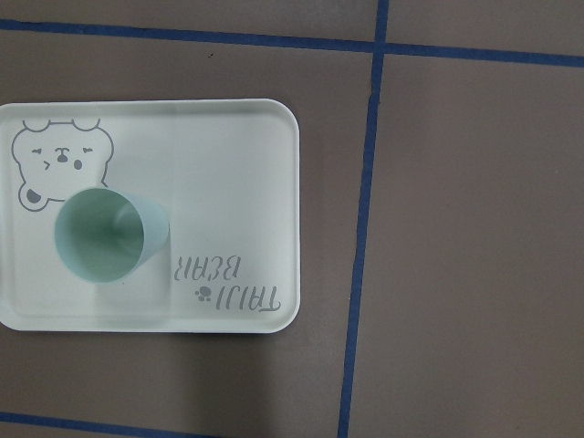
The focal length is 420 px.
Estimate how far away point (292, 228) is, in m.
0.406
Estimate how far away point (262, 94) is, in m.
0.402
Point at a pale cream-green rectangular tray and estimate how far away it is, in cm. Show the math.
Location: (236, 182)
Edge pixels: (150, 101), (150, 331)
Span in pixels = 331 - 101 = 230 px
Actual span ≈ 22.3 cm
Distance from the camera = focal length * actual span / span in pixels = 420 * 22.3 / 230 = 40.7 cm
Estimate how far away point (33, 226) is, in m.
0.418
